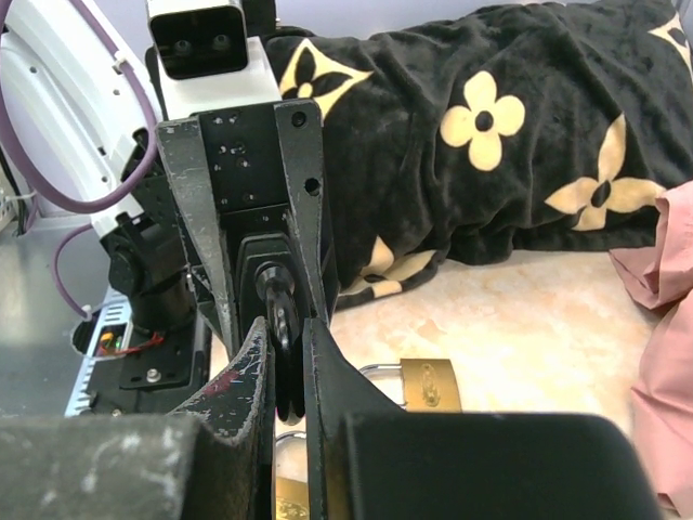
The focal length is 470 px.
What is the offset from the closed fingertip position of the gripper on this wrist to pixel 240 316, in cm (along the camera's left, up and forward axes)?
(2.8, -0.2, 4.1)

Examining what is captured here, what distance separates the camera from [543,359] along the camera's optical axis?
498mm

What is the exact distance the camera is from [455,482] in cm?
3.2

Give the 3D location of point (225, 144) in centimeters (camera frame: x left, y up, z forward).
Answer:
(5.9, 5.6, 22.6)

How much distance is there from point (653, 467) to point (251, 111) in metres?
0.391

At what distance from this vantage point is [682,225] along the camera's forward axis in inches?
17.50

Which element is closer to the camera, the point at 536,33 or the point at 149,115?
the point at 149,115

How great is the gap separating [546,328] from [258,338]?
0.484 metres

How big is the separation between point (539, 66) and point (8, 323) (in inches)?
27.86

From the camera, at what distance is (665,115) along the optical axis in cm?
60.6

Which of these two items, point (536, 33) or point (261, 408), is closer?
point (261, 408)

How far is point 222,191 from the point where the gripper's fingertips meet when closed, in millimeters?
113

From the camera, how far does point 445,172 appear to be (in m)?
0.554

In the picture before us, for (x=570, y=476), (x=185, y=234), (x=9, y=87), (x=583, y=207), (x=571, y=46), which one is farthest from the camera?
(x=583, y=207)

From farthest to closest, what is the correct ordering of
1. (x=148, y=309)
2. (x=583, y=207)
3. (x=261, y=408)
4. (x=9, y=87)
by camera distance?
(x=583, y=207)
(x=148, y=309)
(x=9, y=87)
(x=261, y=408)

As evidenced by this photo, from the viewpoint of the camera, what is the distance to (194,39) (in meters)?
0.207

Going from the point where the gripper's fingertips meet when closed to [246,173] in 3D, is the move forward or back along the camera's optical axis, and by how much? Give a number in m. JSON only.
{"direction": "forward", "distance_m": 0.085}

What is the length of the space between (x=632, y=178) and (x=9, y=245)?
86.3 centimetres

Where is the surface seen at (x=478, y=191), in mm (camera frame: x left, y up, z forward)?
(-153, 80, 563)

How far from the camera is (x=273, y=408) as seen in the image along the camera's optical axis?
0.078m

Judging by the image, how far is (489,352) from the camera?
1.655ft

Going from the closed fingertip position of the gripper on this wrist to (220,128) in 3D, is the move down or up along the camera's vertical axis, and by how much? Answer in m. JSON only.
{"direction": "up", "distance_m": 0.085}

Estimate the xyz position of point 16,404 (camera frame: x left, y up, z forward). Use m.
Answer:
(0.324, -0.142, 0.432)

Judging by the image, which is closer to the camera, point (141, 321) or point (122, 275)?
point (122, 275)

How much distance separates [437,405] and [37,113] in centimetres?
44.8

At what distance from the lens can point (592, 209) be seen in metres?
0.620

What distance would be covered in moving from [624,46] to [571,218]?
22.4cm
